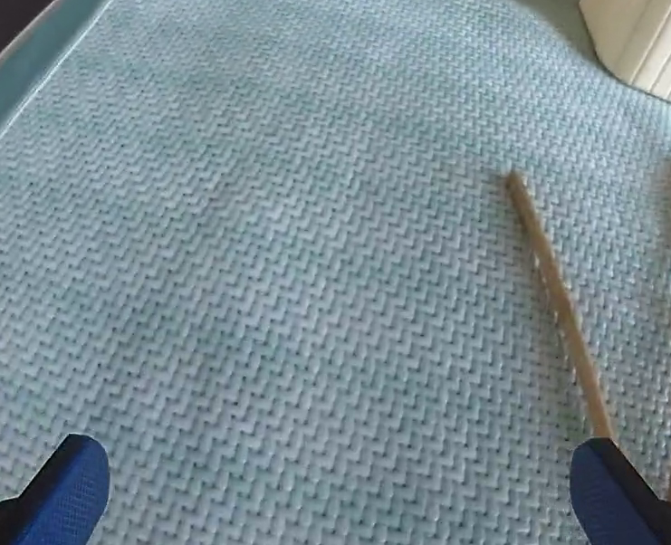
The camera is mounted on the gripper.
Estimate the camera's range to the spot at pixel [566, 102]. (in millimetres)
304 millimetres or so.
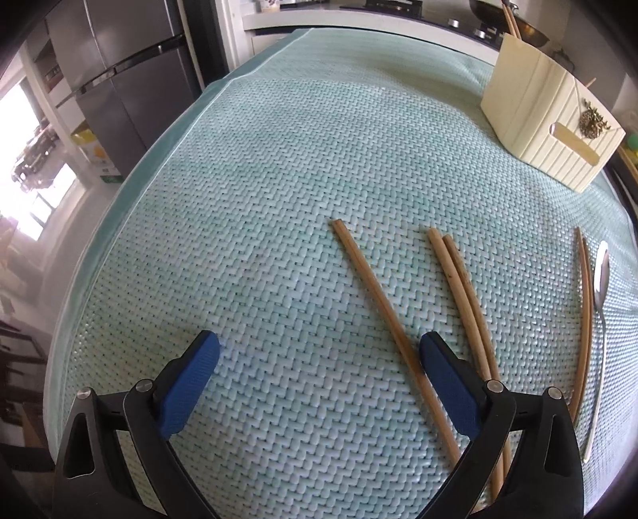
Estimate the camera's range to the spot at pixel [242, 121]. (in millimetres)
198 millimetres or so.
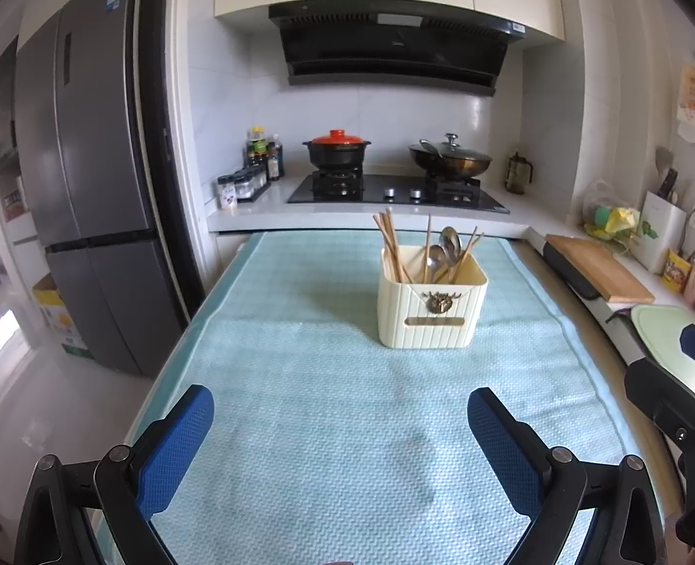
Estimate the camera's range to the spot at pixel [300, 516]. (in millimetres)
256 millimetres or so.
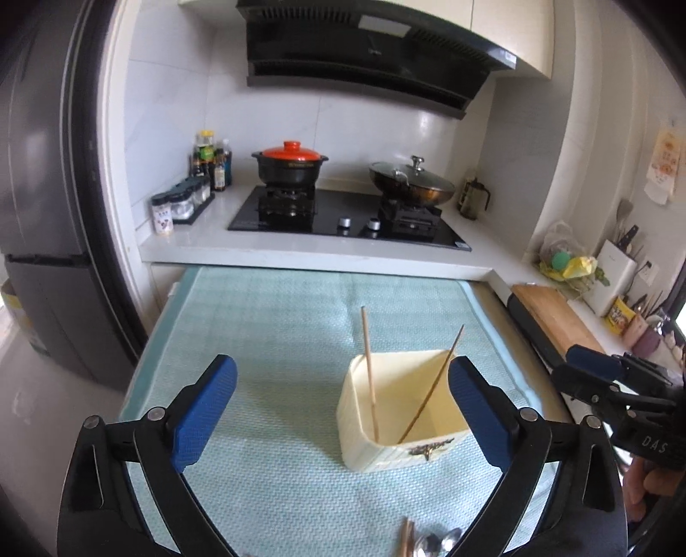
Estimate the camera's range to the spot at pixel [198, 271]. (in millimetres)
606 millimetres or so.
